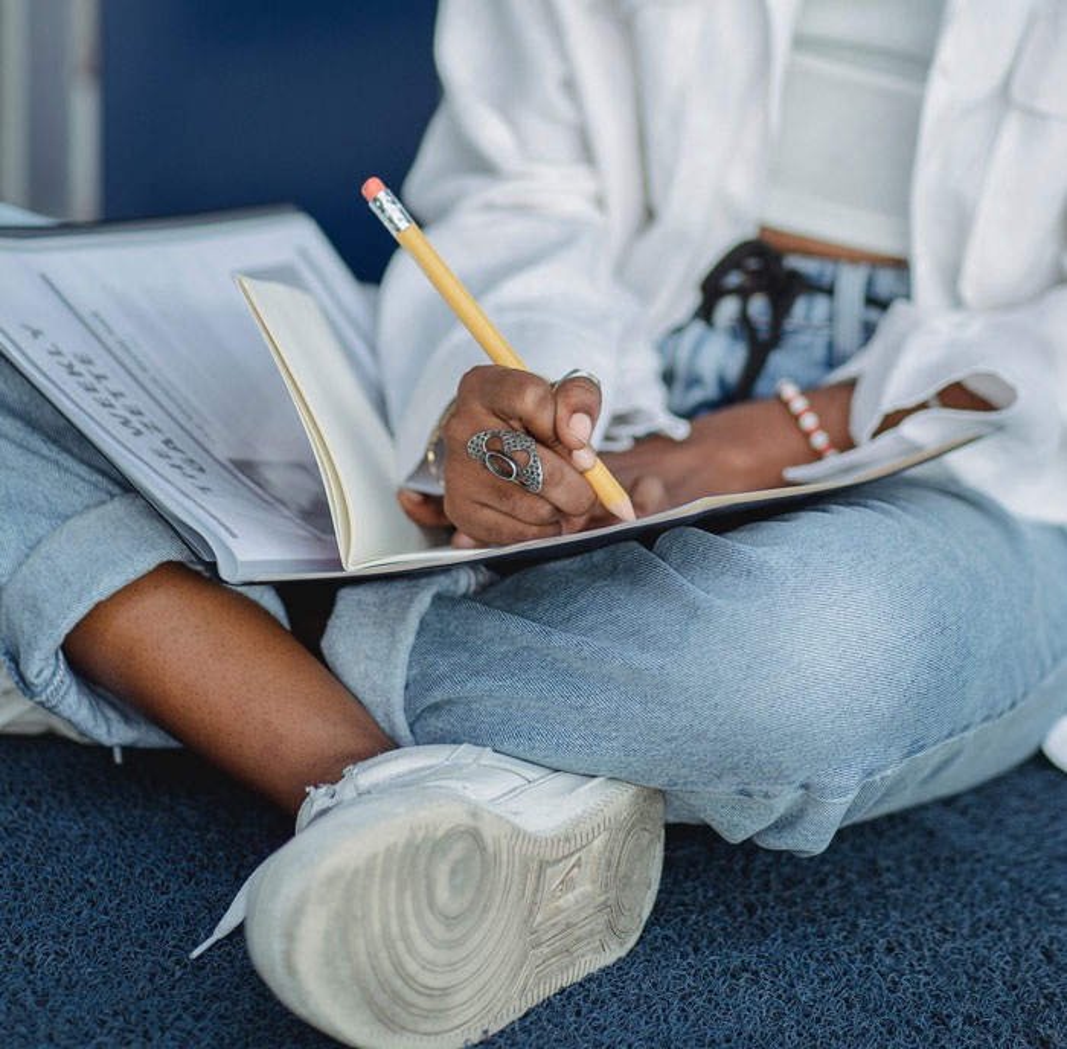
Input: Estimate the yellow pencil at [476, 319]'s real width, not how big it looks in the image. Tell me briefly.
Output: I'd put it at 0.8 centimetres.
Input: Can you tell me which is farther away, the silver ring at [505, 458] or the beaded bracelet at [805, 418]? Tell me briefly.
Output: The beaded bracelet is deeper.
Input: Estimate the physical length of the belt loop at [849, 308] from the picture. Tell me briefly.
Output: Around 5.7 centimetres long.
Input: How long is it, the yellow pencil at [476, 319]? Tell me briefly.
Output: Around 18.0 centimetres, longest side.
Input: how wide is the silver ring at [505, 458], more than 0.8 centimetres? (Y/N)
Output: Y
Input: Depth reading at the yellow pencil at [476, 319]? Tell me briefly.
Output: Maybe 73.6 centimetres.
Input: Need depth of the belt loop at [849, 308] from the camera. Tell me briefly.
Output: Roughly 98.0 centimetres.
